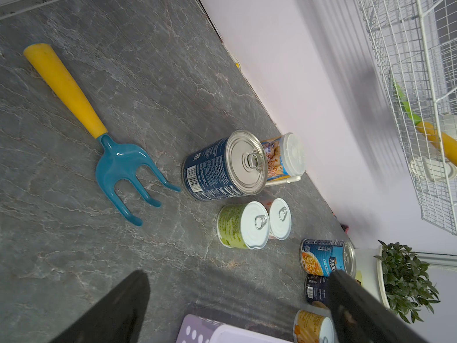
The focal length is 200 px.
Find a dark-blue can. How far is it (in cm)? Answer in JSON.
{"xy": [225, 170], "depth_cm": 24.3}
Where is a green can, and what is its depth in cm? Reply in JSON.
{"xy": [243, 220], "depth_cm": 31.2}
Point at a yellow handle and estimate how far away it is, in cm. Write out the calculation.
Pixel: (39, 53)
Opposite edges: (58, 96), (75, 82)
Apparent span = √((75 − 58)² + (96 − 82)²) = 22 px
Physical span ≈ 2.3 cm
Depth = focal length × physical span / apparent span = 200 × 2.3 / 22 = 20.9 cm
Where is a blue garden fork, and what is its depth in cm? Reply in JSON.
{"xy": [123, 158], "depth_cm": 25.2}
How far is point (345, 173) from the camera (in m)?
0.625
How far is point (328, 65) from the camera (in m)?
0.438
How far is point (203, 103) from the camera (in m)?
0.379
